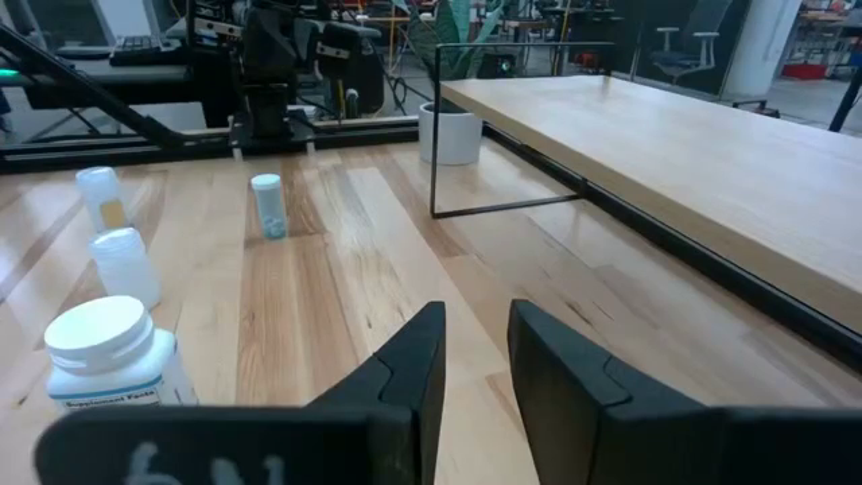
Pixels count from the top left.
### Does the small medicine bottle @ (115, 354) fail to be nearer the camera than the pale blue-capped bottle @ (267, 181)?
no

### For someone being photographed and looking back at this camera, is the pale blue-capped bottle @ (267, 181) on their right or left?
right

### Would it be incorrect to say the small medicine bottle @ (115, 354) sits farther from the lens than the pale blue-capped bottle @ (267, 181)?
yes

